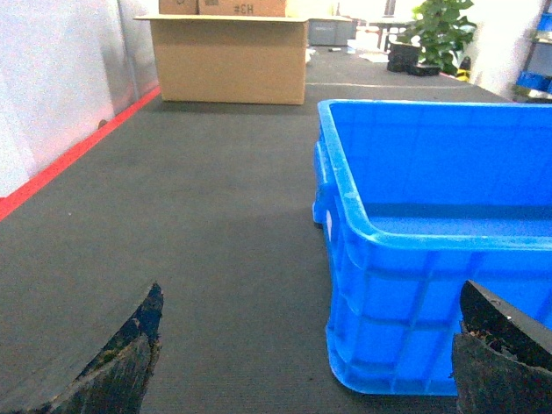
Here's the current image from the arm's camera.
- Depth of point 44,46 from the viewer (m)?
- 0.74 m, roughly.
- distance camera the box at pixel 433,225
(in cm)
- I'd say 52 cm.
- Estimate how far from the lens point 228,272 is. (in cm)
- Estimated at 44 cm.
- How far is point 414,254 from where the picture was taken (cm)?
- It's 22 cm away.
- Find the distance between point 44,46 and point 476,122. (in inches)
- About 32 in.
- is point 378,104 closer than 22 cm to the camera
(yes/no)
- no
